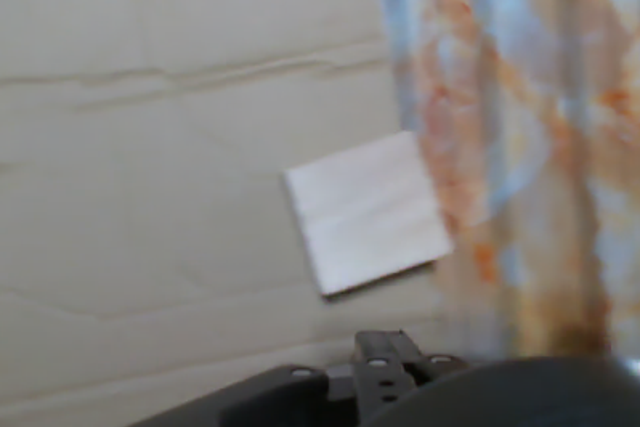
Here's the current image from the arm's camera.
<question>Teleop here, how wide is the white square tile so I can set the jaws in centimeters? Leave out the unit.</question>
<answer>6.0</answer>
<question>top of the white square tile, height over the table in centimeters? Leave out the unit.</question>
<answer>6.5</answer>
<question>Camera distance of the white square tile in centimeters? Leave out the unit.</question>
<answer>32.1</answer>
